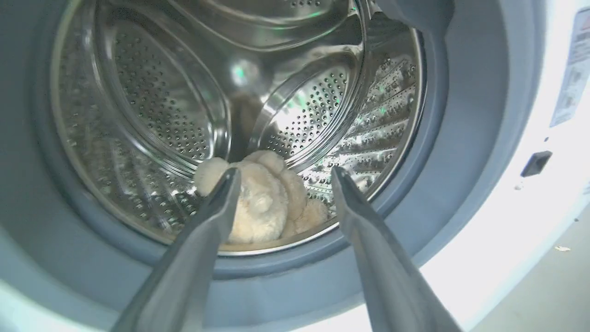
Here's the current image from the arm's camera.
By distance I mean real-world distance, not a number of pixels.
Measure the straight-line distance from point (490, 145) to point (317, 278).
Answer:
The distance separating point (490, 145) and point (317, 278) is roughly 195 mm.
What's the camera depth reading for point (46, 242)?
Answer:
The scene depth at point (46, 242) is 119 mm.
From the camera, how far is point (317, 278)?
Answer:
Point (317, 278) lies at roughly 235 mm from the camera.
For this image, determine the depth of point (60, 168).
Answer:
Point (60, 168) lies at roughly 148 mm from the camera.
